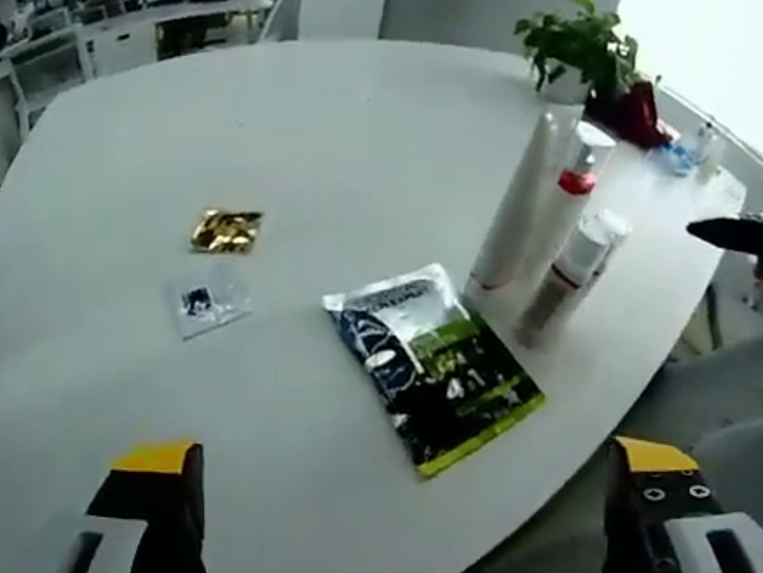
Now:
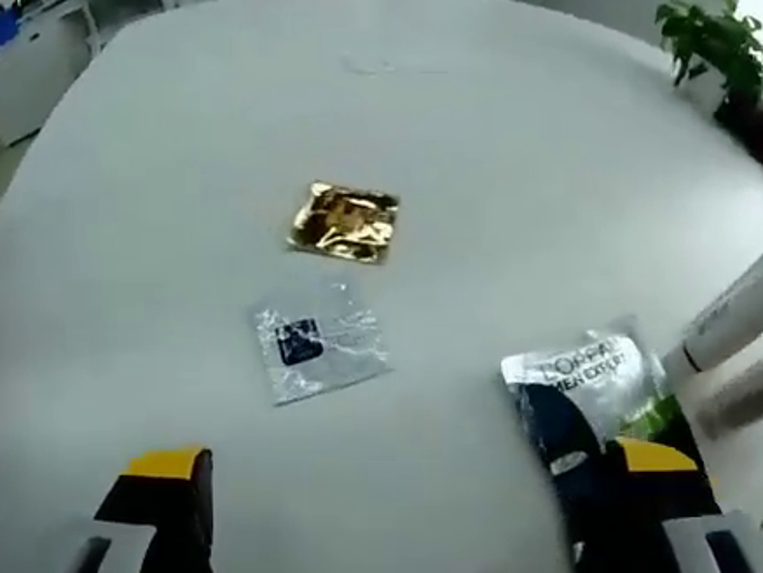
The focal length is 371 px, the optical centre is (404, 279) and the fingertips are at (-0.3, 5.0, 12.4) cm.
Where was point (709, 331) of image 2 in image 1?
[485, 255]
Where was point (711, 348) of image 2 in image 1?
[489, 267]
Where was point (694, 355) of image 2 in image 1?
[478, 276]
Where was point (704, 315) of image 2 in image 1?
[481, 247]
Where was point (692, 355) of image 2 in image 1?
[477, 277]
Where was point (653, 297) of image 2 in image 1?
[460, 250]
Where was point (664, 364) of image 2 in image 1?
[462, 289]
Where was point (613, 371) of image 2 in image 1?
[415, 297]
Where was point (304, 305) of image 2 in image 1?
[200, 283]
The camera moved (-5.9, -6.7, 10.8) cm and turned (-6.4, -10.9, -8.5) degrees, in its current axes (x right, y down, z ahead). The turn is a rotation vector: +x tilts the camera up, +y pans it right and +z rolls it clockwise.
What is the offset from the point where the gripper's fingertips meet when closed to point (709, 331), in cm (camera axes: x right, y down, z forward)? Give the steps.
In image 1: (485, 255)
Lens distortion: too large to triangulate
Depth ≈ 15.8 cm
Right of the camera ≈ 17.6 cm
Down from the camera ≈ 3.0 cm
Offset = (right, down, depth) − fingertips = (17.6, 3.0, 15.8) − (-0.3, 5.0, 12.4) = (17.9, -2.0, 3.4) cm
Between the fingers? no
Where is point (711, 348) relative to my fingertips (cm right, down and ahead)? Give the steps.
In image 1: (489, 267)
Lens distortion: too large to triangulate
Depth ≈ 15.7 cm
Right of the camera ≈ 17.9 cm
Down from the camera ≈ 4.0 cm
Offset = (right, down, depth) − fingertips = (17.9, 4.0, 15.7) − (-0.3, 5.0, 12.4) = (18.2, -1.0, 3.3) cm
Between the fingers? no
